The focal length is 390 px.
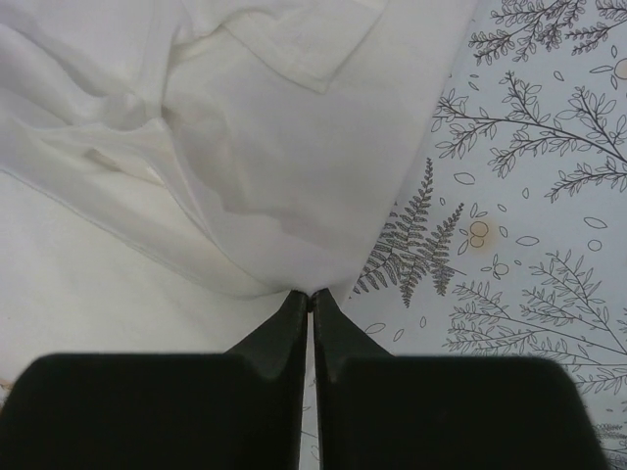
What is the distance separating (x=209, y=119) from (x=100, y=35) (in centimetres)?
6.5

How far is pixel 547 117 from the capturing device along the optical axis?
0.585ft

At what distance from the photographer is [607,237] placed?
18.7cm

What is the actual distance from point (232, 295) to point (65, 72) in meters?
0.133

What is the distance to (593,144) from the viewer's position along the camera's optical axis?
7.03 inches

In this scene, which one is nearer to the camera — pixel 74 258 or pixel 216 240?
pixel 216 240

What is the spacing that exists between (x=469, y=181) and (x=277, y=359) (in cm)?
15.1

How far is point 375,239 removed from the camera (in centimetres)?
19.7

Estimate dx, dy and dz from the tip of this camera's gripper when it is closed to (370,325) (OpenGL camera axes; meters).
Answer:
(0.033, -0.028, -0.063)

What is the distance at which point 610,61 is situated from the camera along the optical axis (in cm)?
17.0

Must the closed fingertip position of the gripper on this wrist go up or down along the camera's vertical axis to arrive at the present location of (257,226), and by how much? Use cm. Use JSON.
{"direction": "up", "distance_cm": 2.5}

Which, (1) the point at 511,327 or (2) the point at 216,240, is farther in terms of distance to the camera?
(1) the point at 511,327

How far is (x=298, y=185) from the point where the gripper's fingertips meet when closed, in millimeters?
62

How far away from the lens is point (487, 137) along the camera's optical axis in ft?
0.603

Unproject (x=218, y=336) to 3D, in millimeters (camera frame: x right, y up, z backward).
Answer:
(-51, -52, -207)

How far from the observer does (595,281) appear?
192 millimetres

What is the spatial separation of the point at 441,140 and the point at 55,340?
232 millimetres

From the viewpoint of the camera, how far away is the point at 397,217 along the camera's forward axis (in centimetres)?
19.8

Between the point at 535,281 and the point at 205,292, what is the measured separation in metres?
0.170

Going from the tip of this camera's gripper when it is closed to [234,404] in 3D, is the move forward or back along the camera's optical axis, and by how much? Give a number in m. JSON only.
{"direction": "back", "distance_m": 0.116}

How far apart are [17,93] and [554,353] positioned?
0.300 metres

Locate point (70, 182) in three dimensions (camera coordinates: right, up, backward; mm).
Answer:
(-115, 27, -180)

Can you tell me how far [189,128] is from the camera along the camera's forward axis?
187 millimetres

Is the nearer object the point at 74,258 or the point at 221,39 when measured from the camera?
the point at 221,39

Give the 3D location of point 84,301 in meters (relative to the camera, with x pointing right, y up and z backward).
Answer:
(-0.124, -0.033, -0.206)
